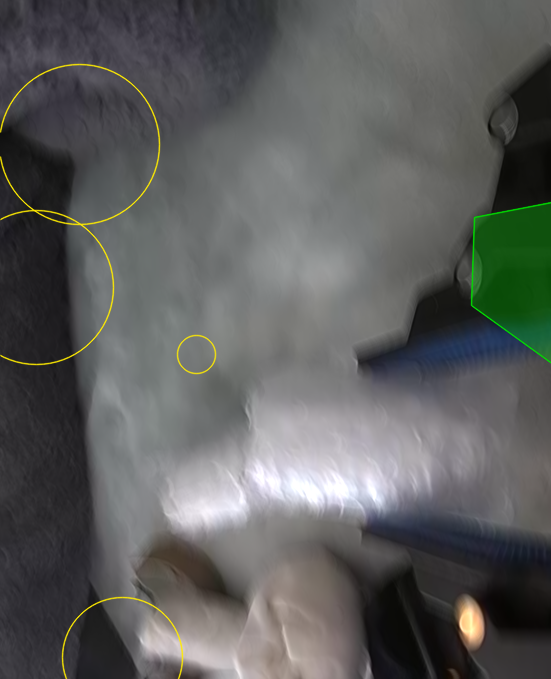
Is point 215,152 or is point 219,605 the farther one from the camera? Point 219,605.
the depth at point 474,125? Around 12.2 cm.
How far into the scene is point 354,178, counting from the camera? Around 14.7 cm.
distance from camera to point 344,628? Around 16.1 cm.
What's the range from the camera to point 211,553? Around 24.5 cm.
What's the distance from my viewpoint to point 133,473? Around 28.5 cm.
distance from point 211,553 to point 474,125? Around 22.4 cm.
